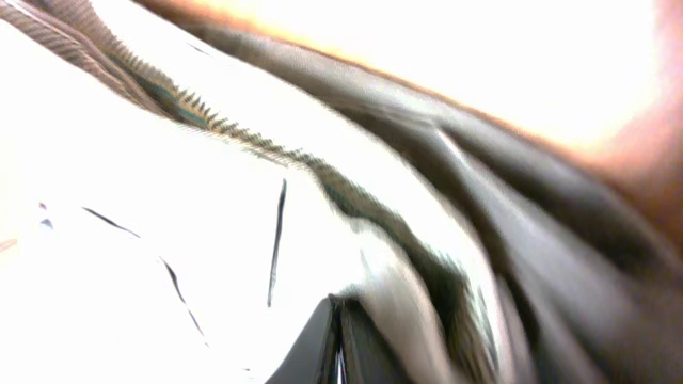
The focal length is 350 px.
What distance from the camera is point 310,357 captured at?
0.202 ft

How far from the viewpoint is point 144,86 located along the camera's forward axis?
150mm

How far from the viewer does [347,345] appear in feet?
0.220

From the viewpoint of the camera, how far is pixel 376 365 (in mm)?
59

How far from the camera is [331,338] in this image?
0.236 feet
